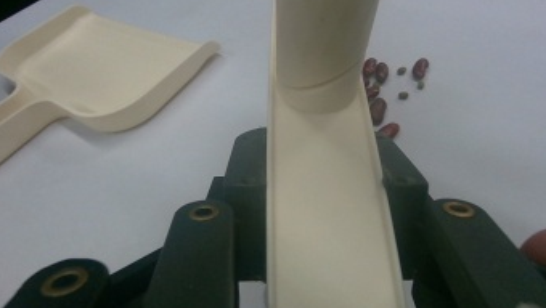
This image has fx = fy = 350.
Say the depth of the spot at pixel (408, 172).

83mm

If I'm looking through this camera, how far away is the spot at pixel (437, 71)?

210mm

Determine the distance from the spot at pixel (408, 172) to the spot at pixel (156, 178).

153mm

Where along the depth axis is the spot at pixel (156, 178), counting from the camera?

200mm

